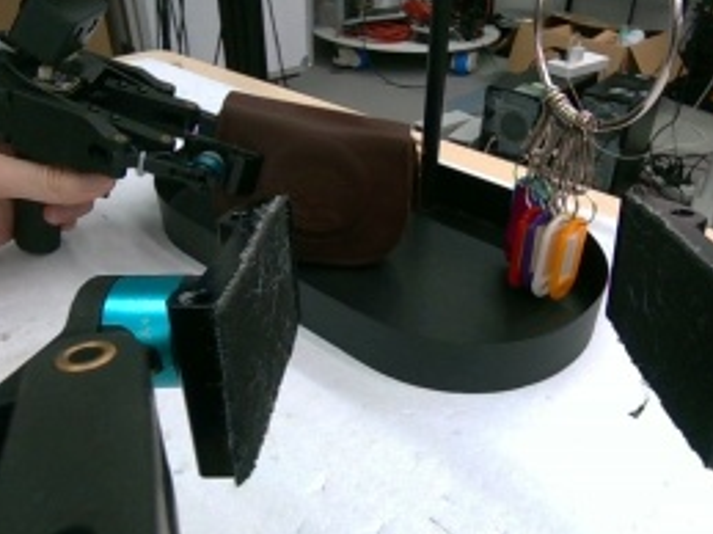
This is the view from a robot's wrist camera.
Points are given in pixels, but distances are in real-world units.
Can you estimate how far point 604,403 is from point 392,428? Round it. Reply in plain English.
The straight-line distance between point 392,428 and point 604,403 is 10 centimeters.
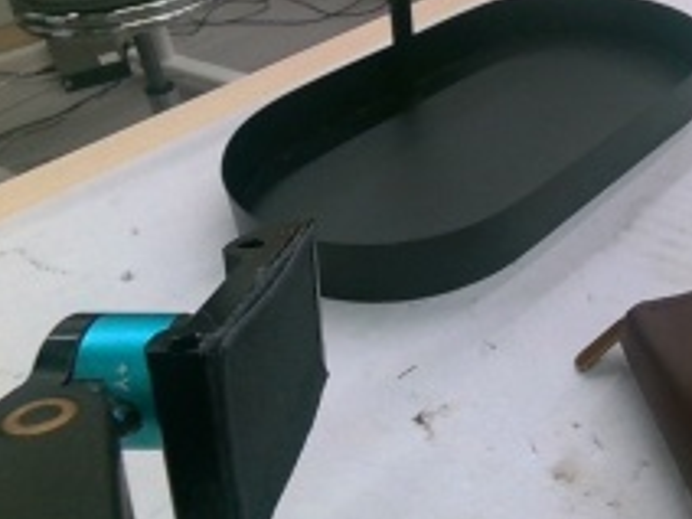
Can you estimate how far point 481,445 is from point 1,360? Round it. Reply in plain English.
The straight-line distance between point 1,360 and point 481,445 is 19 centimeters.
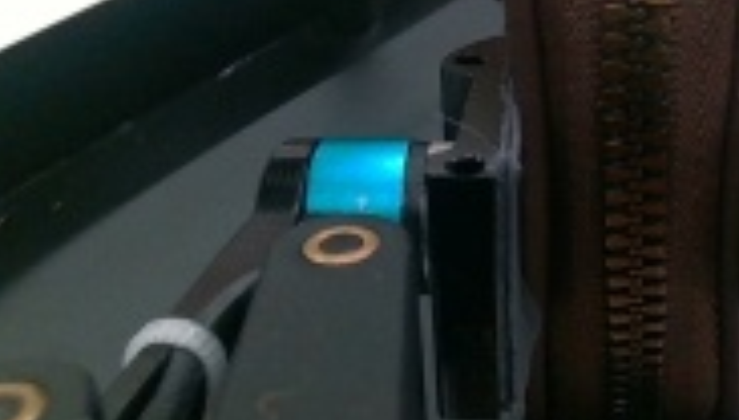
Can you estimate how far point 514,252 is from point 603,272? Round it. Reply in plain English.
The straight-line distance between point 603,272 and point 514,252 is 1 centimeter.
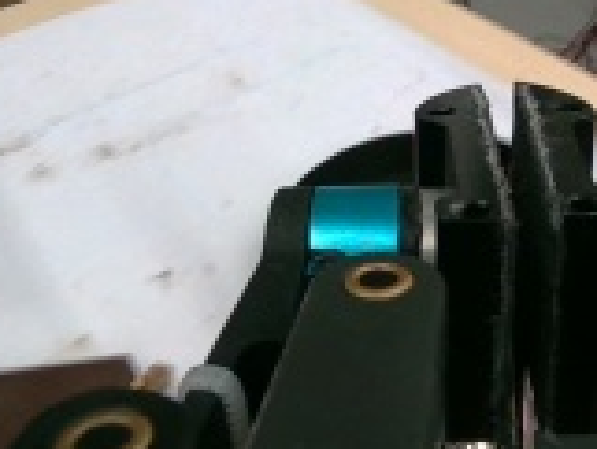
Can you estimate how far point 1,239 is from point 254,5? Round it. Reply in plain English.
The straight-line distance between point 254,5 and point 1,239 is 27 centimeters.
